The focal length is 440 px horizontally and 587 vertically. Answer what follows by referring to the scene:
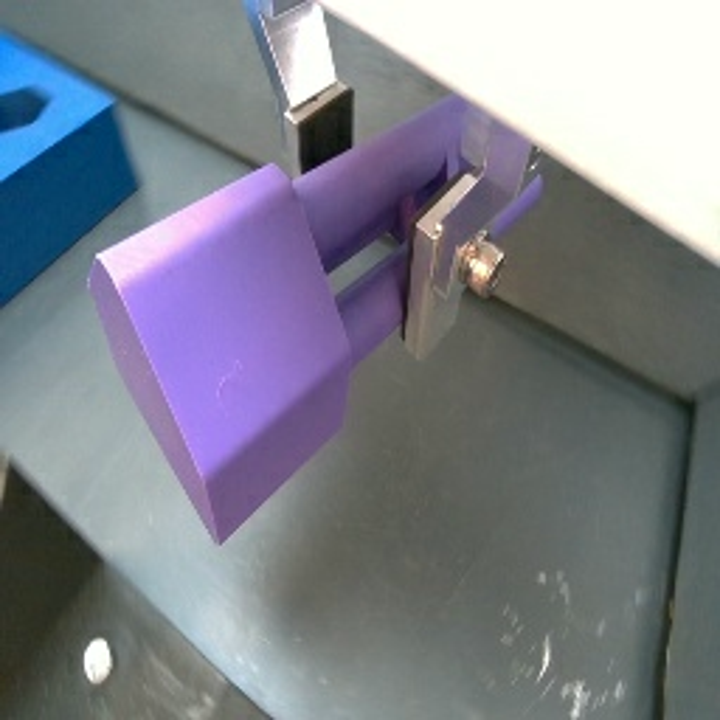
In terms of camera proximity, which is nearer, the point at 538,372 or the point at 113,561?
the point at 113,561

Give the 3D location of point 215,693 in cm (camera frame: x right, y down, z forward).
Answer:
(-5.3, 9.7, 16.8)

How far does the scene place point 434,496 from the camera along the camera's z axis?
0.214 m

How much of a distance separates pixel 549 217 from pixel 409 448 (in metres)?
0.129

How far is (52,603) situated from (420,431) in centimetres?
17.1

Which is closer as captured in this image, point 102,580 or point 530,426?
point 102,580

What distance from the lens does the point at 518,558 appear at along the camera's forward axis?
0.201 meters

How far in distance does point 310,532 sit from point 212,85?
268 millimetres

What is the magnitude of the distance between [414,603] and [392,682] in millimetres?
26

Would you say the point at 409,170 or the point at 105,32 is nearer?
the point at 409,170

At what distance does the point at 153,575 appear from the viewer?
195 millimetres

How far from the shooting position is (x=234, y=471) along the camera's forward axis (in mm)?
85

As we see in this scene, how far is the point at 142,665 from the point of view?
172mm

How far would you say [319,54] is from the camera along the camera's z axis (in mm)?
128

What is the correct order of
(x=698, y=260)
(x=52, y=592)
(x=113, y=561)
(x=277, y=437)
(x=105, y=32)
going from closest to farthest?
(x=277, y=437), (x=52, y=592), (x=113, y=561), (x=698, y=260), (x=105, y=32)

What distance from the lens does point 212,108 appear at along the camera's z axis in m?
0.336

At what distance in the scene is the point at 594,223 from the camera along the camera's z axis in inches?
9.47

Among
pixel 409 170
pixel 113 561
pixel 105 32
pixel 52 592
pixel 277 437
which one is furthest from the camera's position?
pixel 105 32

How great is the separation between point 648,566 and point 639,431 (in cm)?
5.6

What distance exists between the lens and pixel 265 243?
0.088 m

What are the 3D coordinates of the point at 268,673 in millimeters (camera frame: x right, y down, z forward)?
(-34, 96, 178)

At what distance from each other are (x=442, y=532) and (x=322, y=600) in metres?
0.060

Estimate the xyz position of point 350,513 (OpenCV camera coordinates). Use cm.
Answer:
(-0.1, 5.5, 21.0)
